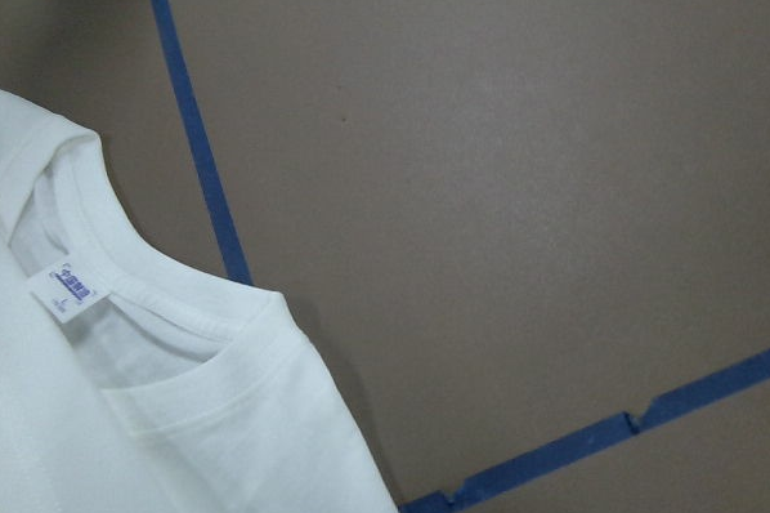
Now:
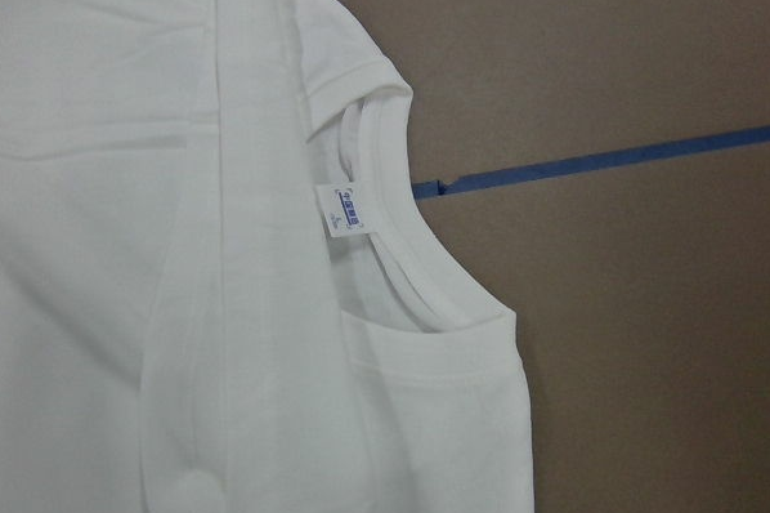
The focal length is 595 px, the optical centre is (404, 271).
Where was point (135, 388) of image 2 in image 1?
out of view
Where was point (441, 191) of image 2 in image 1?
[633, 430]
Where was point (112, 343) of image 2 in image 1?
out of view
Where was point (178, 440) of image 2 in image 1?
out of view
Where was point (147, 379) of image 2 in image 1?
out of view
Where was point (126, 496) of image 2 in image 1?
out of view
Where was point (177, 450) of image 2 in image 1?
out of view
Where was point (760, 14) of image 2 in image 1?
out of view
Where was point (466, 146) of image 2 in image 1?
[647, 348]
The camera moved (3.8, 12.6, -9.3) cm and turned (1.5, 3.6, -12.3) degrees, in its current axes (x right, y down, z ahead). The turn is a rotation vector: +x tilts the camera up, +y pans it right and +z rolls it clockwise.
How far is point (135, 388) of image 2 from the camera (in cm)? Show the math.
Match in image 1: out of view, so can't triangulate
Estimated depth ≈ 26.8 cm
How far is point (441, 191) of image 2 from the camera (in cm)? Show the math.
Match in image 1: (633, 430)
Lens distortion: small
With the camera's turn undone = (633, 430) rotated by (-1.5, -3.6, 12.3) degrees = (553, 484)
Shift in y = 484 − 191 = 293 px
Pixels from centre = 484 − 271 = 213 px
Depth = (focal length × move down − pixels from centre × move ahead) ÷ shift = (595 × 12.6 − 213 × (-9.3)) ÷ 293 = (7497 − (-1980.9)) ÷ 293 = 9477.9 ÷ 293 = 32.3 cm
